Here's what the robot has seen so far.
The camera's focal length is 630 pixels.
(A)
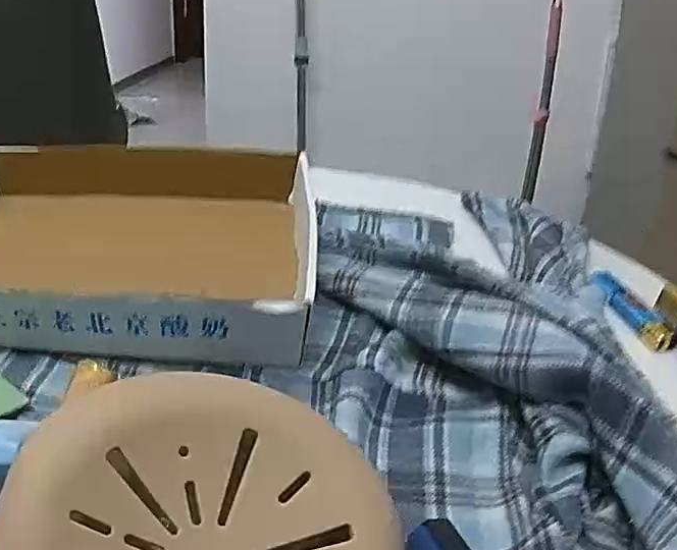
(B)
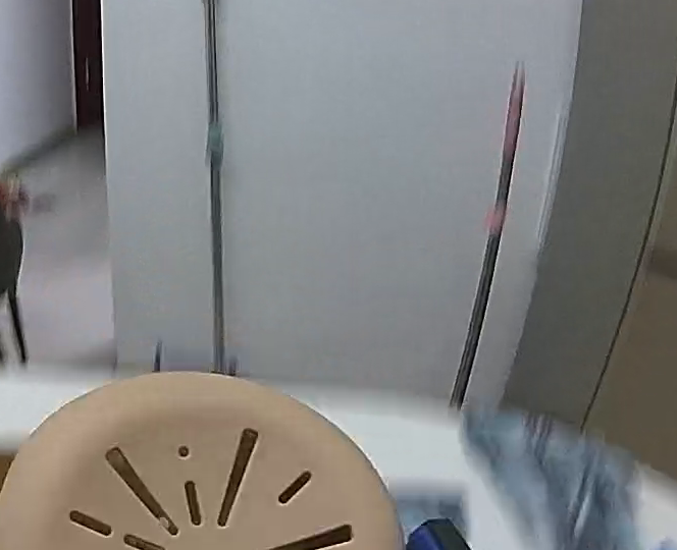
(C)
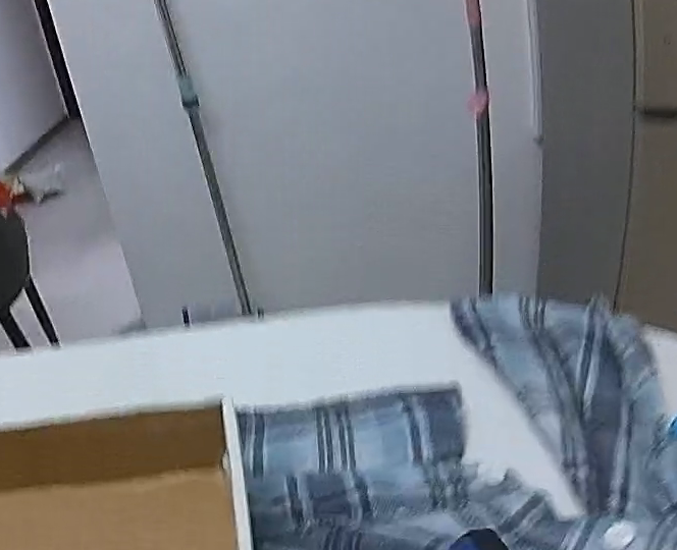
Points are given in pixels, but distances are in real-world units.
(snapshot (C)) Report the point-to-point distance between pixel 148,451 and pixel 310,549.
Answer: The distance is about 82 millimetres.
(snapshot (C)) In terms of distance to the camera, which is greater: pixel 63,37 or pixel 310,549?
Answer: Pixel 63,37 is the more distant one.
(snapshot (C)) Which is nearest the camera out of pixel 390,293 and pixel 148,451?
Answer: It's pixel 148,451.
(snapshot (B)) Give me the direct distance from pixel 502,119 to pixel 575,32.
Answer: About 250 millimetres, straight-line.
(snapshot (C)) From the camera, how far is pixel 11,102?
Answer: Looks like 3166 millimetres.
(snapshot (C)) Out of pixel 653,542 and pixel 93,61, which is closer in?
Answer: Closer: pixel 653,542
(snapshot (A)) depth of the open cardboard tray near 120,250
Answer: Roughly 380 millimetres.
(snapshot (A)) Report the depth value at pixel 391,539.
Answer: 108 millimetres or so.
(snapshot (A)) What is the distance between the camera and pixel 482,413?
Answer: Pixel 482,413 sits about 281 millimetres away.
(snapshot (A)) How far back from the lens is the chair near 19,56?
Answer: That's 1031 millimetres.
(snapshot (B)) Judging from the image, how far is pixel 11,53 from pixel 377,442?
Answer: Around 3388 millimetres, point to point.
